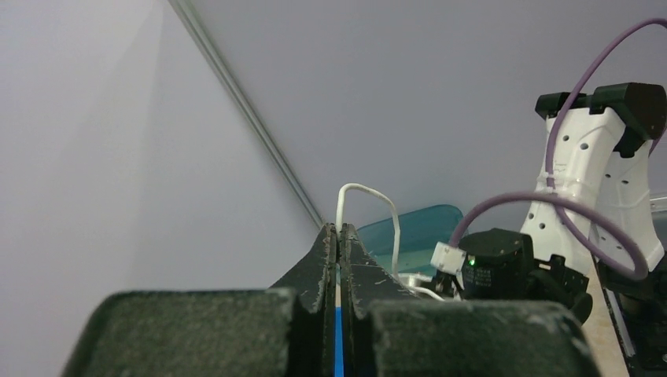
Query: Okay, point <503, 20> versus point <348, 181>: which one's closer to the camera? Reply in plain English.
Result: Point <503, 20> is nearer.
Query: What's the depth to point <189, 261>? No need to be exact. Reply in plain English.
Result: Maybe 759 millimeters.
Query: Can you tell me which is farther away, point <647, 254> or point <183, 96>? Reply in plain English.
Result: I think point <183, 96>.
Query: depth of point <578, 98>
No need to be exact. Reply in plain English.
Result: Maybe 387 millimeters.
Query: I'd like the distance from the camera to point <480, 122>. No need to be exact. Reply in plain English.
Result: 806 millimeters or so.
